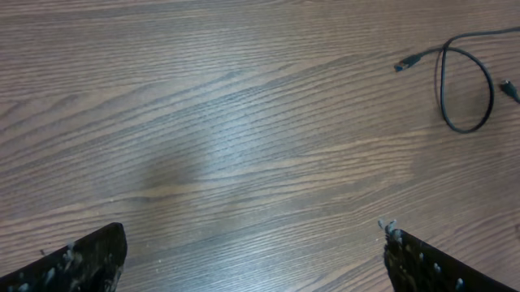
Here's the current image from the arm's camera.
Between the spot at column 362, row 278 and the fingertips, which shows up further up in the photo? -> The fingertips.
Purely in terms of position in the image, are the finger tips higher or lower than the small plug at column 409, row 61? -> Lower.
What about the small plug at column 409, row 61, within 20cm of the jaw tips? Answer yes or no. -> No.
